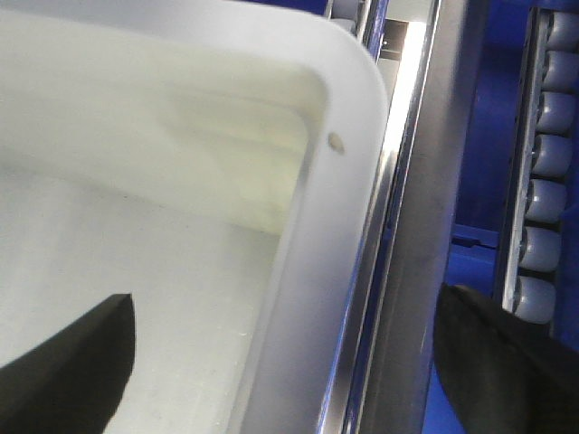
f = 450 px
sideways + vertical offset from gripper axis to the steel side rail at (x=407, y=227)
3.0 inches to the right, 1.8 inches down
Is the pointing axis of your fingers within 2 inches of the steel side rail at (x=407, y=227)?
No
